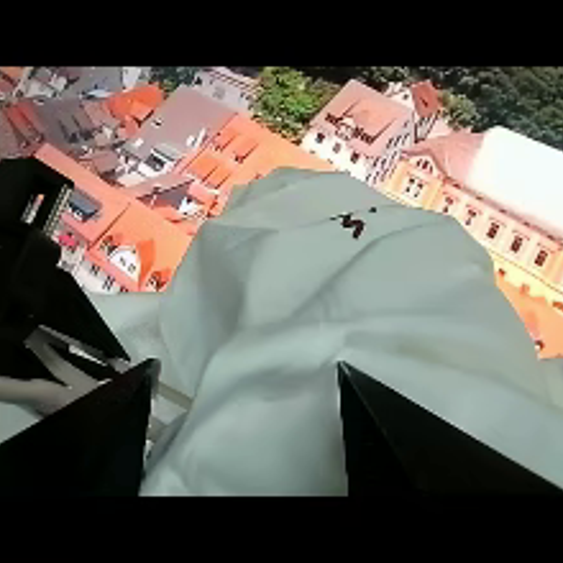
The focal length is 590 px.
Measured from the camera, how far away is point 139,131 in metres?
0.529

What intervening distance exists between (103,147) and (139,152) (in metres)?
0.036

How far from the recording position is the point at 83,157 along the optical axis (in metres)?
0.533

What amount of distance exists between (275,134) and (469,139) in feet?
0.505

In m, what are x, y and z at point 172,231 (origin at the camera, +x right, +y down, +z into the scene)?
(-0.092, -0.042, 0.496)

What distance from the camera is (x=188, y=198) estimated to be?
1.653ft

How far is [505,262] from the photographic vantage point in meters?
0.448

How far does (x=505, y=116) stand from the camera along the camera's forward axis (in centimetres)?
47.4

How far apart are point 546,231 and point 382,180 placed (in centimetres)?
12.5

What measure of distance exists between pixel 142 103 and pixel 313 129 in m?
0.161

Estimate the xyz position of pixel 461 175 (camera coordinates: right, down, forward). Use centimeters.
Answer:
(13.8, -8.1, 46.8)

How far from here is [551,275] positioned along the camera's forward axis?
44.2cm

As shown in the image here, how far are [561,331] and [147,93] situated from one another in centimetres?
39.5

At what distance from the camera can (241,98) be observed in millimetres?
519

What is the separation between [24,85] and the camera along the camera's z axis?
1.833 feet

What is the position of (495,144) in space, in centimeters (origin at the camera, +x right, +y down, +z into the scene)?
(16.2, -10.4, 46.7)

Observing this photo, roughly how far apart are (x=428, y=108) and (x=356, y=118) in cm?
5.6

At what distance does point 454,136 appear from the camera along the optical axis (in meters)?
0.475
